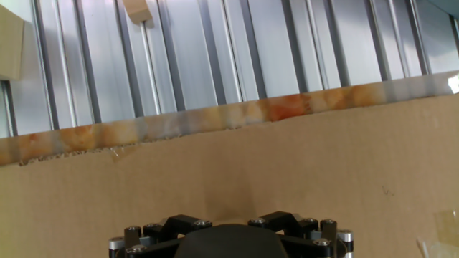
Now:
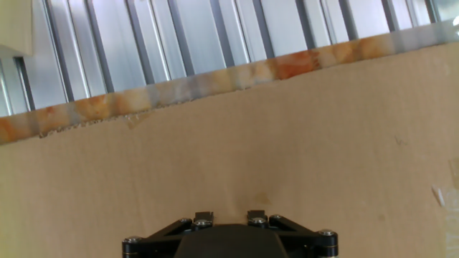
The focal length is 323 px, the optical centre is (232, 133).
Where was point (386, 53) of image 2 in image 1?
[378, 101]
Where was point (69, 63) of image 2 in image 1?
[57, 89]
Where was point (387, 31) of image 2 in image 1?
[379, 79]
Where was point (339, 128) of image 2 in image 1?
[327, 174]
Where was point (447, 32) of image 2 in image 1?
[438, 85]
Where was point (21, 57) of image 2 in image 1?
[8, 81]
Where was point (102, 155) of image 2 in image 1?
[83, 188]
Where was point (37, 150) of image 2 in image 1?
[16, 178]
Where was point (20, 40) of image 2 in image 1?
[7, 64]
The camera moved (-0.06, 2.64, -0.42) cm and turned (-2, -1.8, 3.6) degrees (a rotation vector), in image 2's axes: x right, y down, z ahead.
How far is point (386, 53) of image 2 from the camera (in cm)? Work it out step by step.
In image 1: (378, 101)
Lens distortion: small
Without the rotation = (378, 101) rotated by (2, 1.8, -3.6) degrees = (388, 79)
Disparity in y = 79 − 53 = 26 px
Pixels from centre = 79 − 133 = -54 px
Depth = (focal length × move down − pixels from centre × move ahead) ÷ disparity = (323 × 2.64 − (-54) × (-0.42)) ÷ 26 = (852.72 − 22.68) ÷ 26 = 830.04 ÷ 26 = 31.9 cm
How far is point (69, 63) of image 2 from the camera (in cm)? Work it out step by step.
In image 1: (57, 89)
Lens distortion: small
Without the rotation = (57, 89) rotated by (2, 1.8, -3.6) degrees = (66, 89)
Disparity in y = 89 − 63 = 26 px
Pixels from centre = 89 − 133 = -44 px
Depth = (focal length × move down − pixels from centre × move ahead) ÷ disparity = (323 × 2.64 − (-44) × (-0.42)) ÷ 26 = (852.72 − 18.48) ÷ 26 = 834.24 ÷ 26 = 32.1 cm
